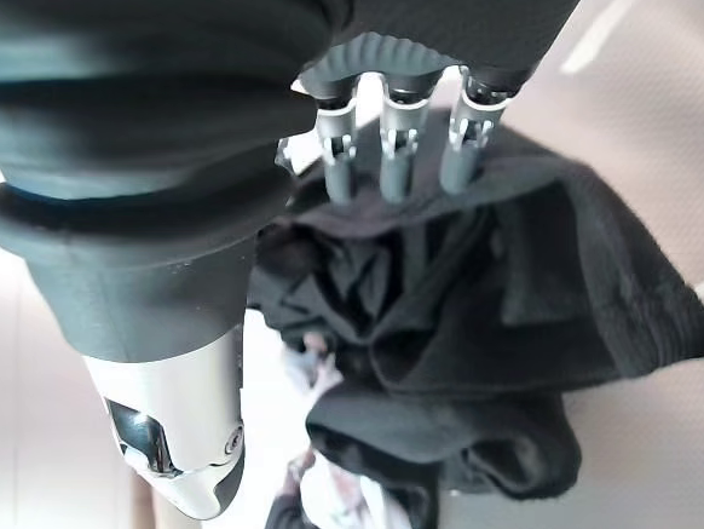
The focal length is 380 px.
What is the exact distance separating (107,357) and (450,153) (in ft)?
0.412

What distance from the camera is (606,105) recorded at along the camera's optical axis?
19.0 cm

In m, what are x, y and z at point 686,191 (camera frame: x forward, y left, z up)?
(0.178, -0.152, 0.033)

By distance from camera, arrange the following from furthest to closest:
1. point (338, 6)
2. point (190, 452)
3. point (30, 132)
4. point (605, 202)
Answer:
point (605, 202) → point (190, 452) → point (338, 6) → point (30, 132)

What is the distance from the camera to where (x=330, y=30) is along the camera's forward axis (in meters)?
0.064

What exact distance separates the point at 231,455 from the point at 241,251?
0.065 m

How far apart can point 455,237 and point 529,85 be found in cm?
9.7

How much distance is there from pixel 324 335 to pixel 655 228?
0.216 metres

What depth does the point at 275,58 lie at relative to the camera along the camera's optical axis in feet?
0.185

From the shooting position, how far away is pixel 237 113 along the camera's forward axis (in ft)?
0.176

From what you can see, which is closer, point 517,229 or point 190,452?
point 190,452

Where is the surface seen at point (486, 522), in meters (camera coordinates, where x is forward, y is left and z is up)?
(0.210, -0.078, -0.148)

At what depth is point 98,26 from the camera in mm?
43

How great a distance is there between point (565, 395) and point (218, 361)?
0.587 feet

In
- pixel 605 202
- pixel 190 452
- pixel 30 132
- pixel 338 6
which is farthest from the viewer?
pixel 605 202

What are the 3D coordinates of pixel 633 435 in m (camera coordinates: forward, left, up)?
(0.177, -0.133, -0.081)

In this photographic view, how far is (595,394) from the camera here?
0.598ft

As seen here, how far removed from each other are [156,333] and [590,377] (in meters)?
0.160

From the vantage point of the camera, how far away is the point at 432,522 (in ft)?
0.744

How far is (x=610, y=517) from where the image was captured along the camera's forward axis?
0.585 feet

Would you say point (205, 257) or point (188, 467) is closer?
point (205, 257)

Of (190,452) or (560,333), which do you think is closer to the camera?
(190,452)

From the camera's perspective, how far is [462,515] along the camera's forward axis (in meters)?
0.220
